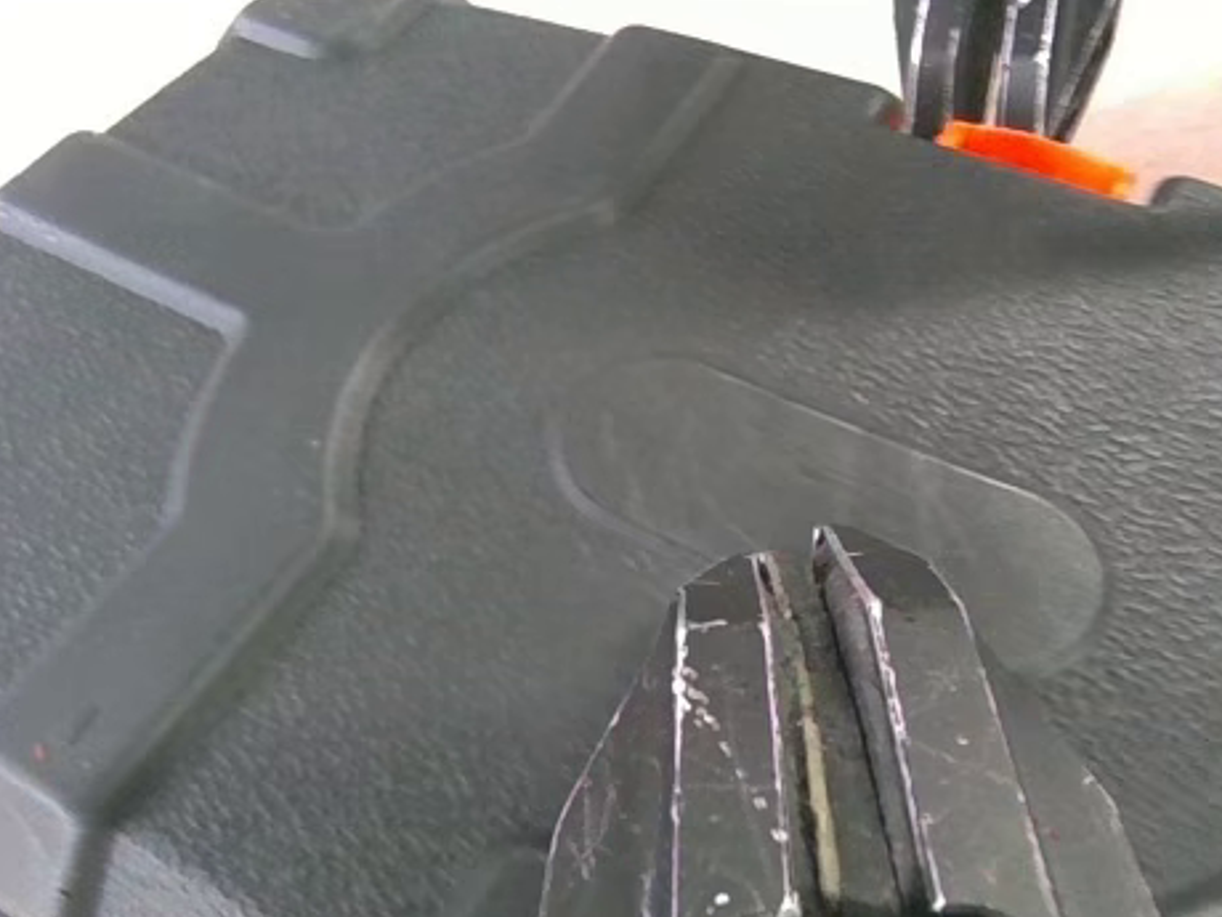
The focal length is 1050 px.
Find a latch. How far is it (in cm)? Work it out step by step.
Location: (1018, 150)
Opposite edges: (946, 127), (1136, 187)
Size in pixels = √((1136 − 946)² + (187 − 127)²) = 199 px
Real size ≈ 2.8 cm
Distance = focal length × real size ÷ size in pixels = 1050 × 2.8 ÷ 199 = 14.8 cm
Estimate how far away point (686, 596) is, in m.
0.106
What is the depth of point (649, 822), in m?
0.063
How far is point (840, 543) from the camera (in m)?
0.115
